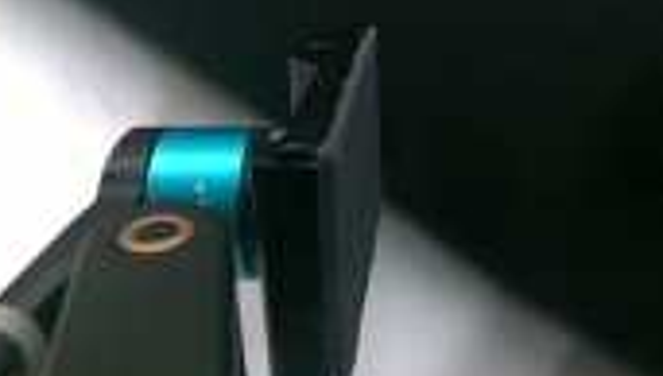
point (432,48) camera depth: 5.5 inches.
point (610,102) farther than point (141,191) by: 2.0 inches.
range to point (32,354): 2.9 inches.
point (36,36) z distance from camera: 5.5 inches.
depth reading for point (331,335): 3.4 inches.
